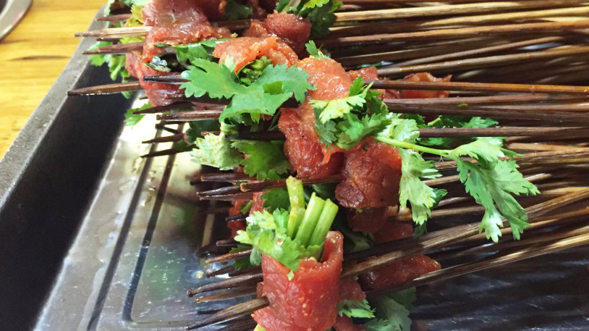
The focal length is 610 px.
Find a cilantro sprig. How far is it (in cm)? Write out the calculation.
Pixel: (403, 133)
Edge pixels: (314, 100), (523, 209)
Apparent size = √((523 - 314)² + (209 - 100)²) = 236 px
True size ≈ 8.0 cm
Distance from the camera = focal length · true size / apparent size = 610 · 8.0 / 236 = 20.7 cm
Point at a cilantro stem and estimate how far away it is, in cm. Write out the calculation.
Pixel: (417, 147)
Edge pixels: (374, 137), (458, 156)
Apparent size = √((458 - 374)² + (156 - 137)²) = 86 px
True size ≈ 2.8 cm
Distance from the camera = focal length · true size / apparent size = 610 · 2.8 / 86 = 19.9 cm
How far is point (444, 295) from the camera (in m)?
0.276
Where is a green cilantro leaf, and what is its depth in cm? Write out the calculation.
Pixel: (494, 185)
Edge pixels: (475, 141), (518, 238)
Apparent size = √((518 - 475)² + (238 - 141)²) = 106 px
True size ≈ 3.7 cm
Distance from the camera = focal length · true size / apparent size = 610 · 3.7 / 106 = 21.3 cm
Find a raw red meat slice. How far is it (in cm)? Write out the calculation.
Pixel: (303, 121)
Edge pixels: (303, 176), (324, 59)
Apparent size = √((324 - 303)² + (176 - 59)²) = 119 px
True size ≈ 4.1 cm
Distance from the camera = focal length · true size / apparent size = 610 · 4.1 / 119 = 21.0 cm
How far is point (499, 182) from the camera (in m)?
0.213
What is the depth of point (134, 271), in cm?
28.3
